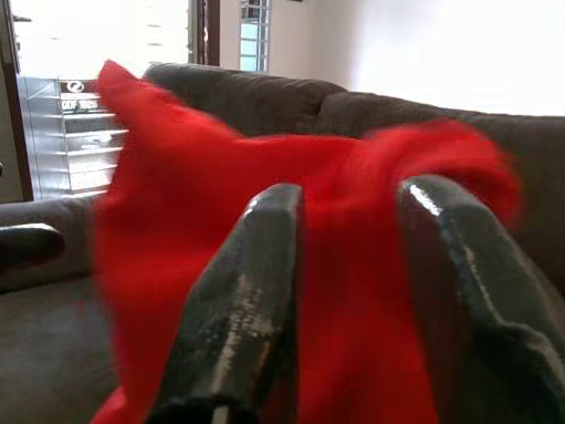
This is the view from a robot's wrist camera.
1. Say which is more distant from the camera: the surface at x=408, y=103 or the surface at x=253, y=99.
surface at x=253, y=99
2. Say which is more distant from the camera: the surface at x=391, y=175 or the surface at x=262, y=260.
surface at x=391, y=175
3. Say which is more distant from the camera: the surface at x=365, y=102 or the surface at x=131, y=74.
surface at x=365, y=102
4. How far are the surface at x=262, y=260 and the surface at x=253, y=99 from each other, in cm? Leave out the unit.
83.1
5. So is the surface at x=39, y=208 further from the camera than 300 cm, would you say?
no
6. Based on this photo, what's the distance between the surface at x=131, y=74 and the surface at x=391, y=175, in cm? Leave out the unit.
15.8
